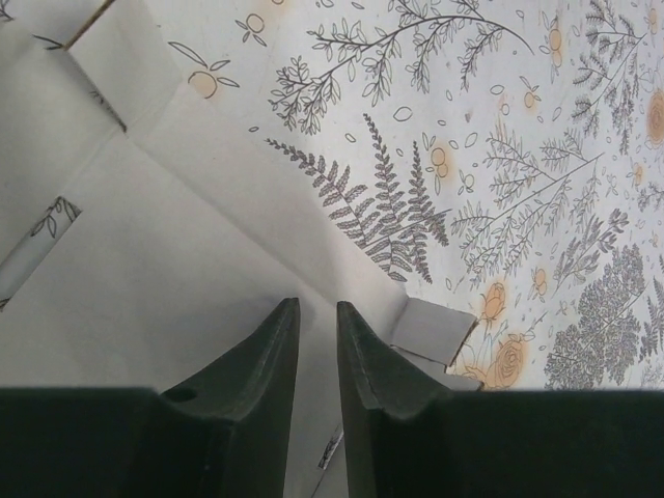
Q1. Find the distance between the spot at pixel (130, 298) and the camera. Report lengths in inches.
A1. 4.8 in

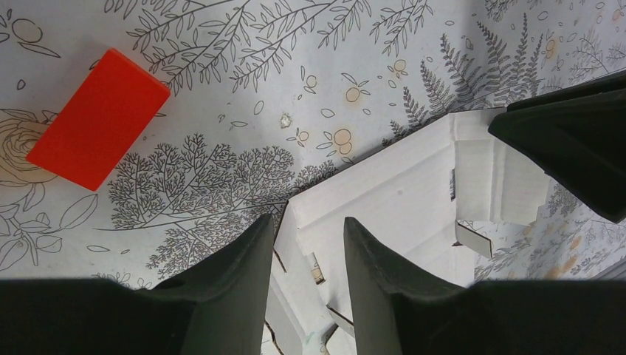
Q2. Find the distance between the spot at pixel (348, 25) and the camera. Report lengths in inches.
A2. 6.2 in

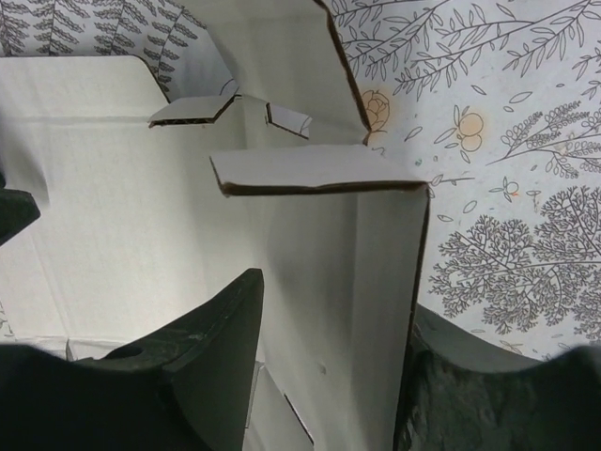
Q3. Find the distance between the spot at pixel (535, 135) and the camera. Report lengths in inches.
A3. 6.7 in

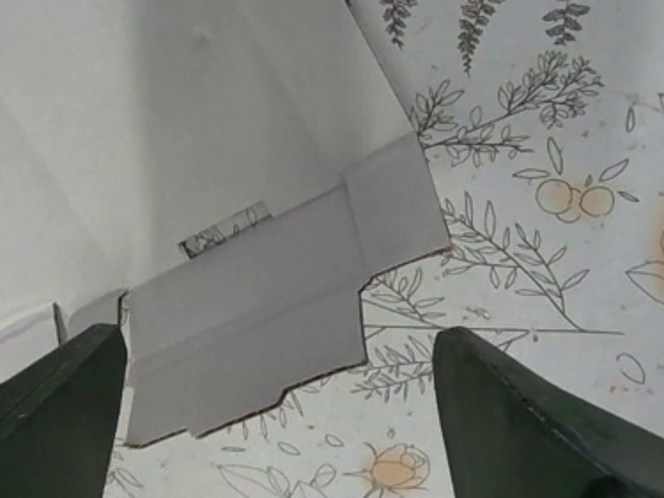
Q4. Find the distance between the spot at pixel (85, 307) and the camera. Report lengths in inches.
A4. 9.4 in

